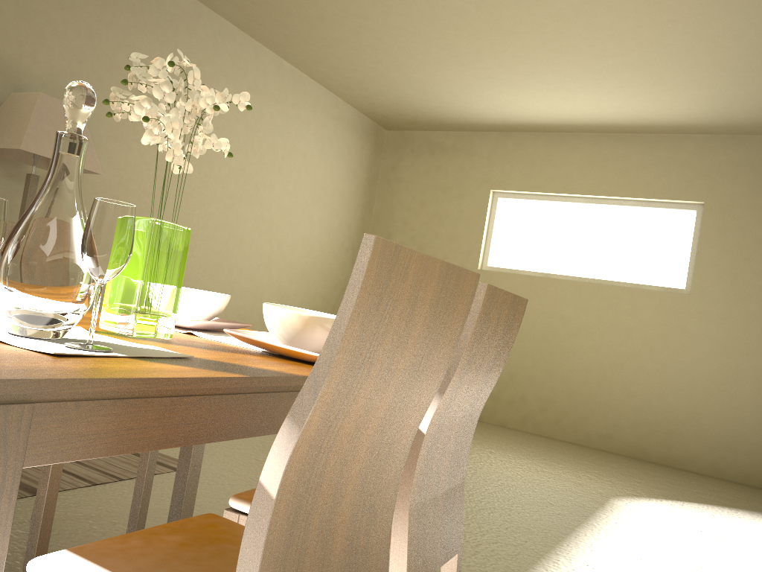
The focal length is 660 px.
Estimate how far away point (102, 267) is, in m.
1.00
